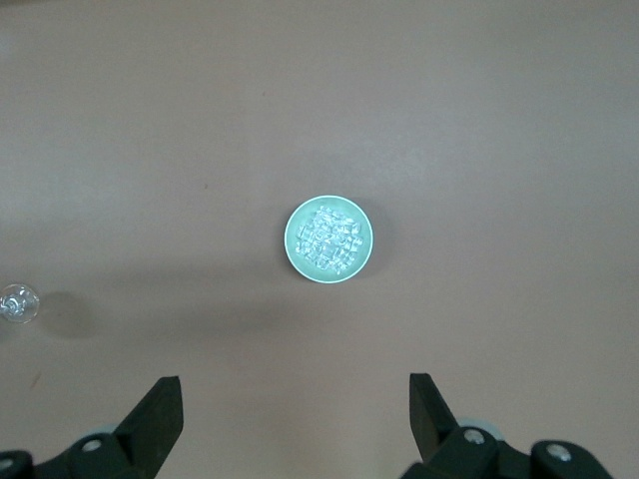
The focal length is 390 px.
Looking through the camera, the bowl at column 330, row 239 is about 61.7 centimeters away.
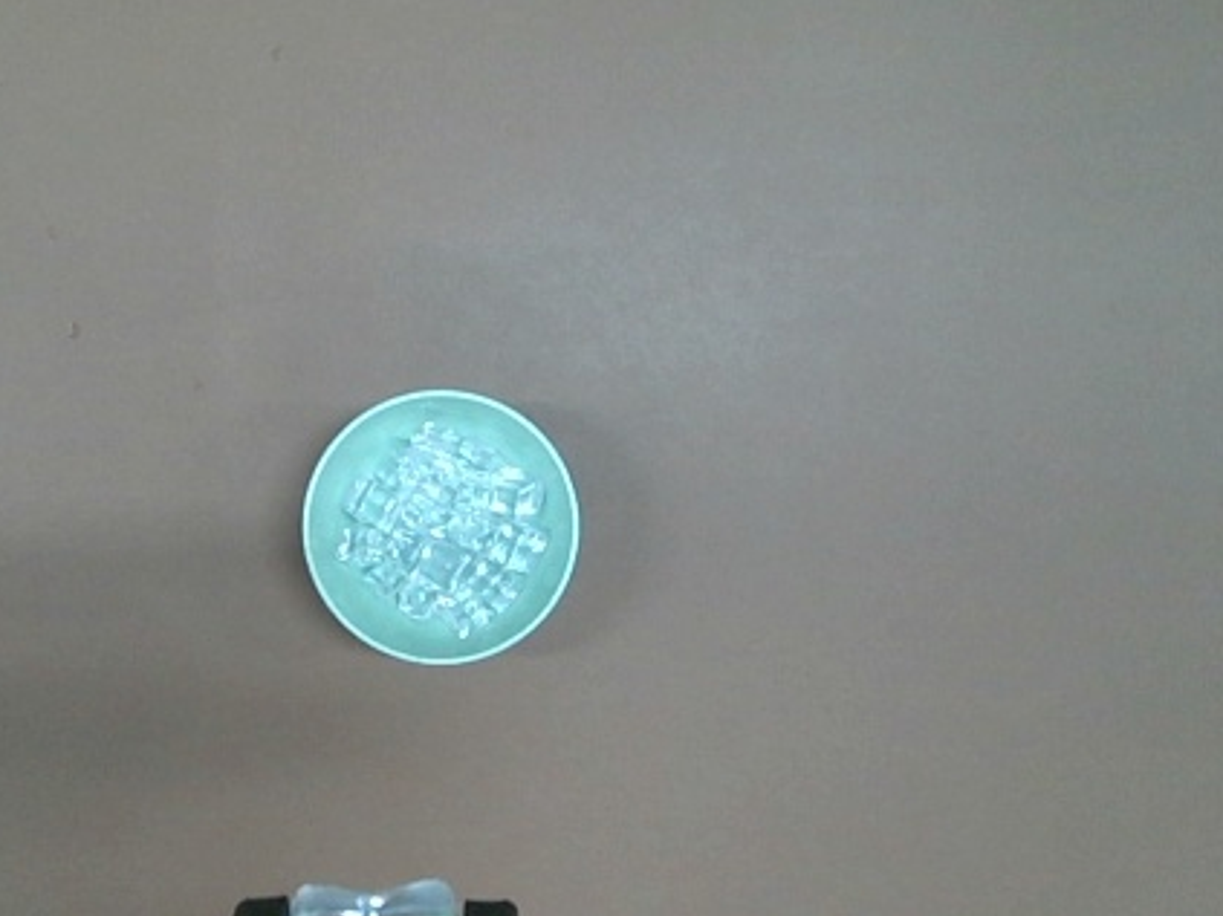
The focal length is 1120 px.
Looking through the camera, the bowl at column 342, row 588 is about 57.1 centimeters away.
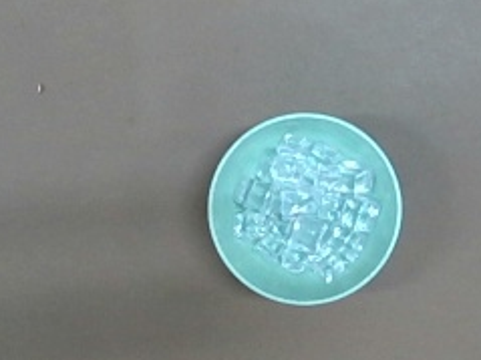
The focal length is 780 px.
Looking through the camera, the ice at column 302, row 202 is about 56.9 centimeters away.
